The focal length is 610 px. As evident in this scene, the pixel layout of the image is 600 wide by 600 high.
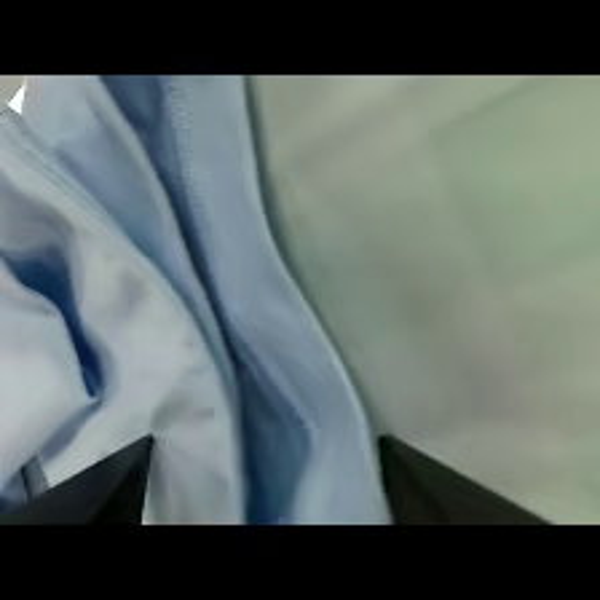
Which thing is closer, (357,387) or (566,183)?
(566,183)

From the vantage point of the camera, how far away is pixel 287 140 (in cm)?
17.3

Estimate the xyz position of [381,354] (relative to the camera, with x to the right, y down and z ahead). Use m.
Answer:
(0.034, 0.006, 0.173)

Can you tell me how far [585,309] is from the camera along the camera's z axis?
138 mm

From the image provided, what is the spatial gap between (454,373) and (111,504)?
9.5 centimetres

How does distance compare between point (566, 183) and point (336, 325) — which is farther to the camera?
point (336, 325)

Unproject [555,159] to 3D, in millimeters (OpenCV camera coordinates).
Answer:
(65, -38, 135)

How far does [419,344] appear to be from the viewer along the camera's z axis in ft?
0.54

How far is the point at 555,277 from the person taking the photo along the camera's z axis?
0.14 metres

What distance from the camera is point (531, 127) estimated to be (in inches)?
5.37

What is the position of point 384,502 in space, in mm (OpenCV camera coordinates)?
(36, 49, 179)

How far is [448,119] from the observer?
0.480 feet

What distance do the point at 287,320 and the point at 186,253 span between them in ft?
0.13

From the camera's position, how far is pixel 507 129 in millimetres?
140

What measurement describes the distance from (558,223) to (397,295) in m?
0.04

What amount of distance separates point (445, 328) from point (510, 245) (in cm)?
2.7

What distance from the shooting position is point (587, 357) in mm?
141

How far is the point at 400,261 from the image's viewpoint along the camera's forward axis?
0.16m

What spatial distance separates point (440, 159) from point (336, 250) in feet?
0.12

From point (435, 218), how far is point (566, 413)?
2.23 inches
